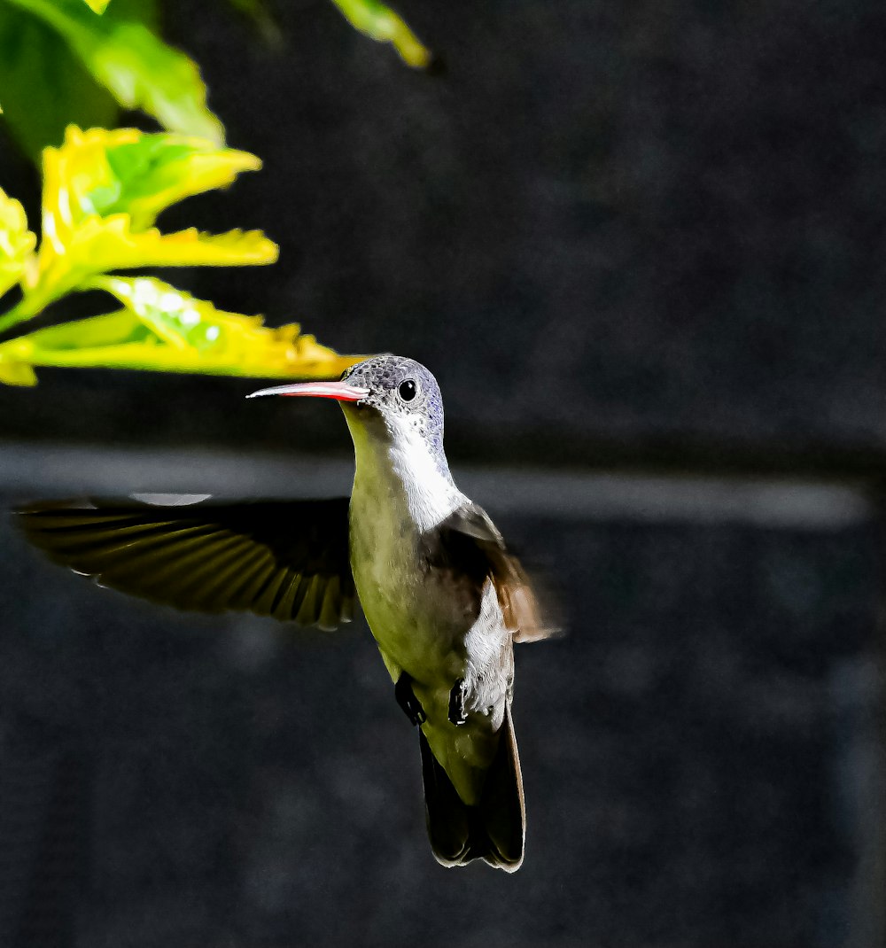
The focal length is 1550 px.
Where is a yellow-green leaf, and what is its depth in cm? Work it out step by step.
Position in the image: (132, 174)
Edge pixels: (44, 186), (257, 159)
Size in pixels = sqrt((257 - 44)^2 + (186 - 159)^2) = 215 px
Actual size: about 2.8 cm
Depth = focal length * actual size / size in pixels = 1550 * 2.8 / 215 = 20.2 cm
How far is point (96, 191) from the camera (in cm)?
19.7
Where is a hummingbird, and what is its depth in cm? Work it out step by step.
Position in the image: (373, 563)
Edge pixels: (43, 502), (521, 775)
Size in pixels = sqrt((521 - 43)^2 + (775 - 502)^2) = 550 px
Actual size: about 9.3 cm
Depth = focal length * actual size / size in pixels = 1550 * 9.3 / 550 = 26.2 cm
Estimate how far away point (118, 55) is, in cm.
22.5
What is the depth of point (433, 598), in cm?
25.8
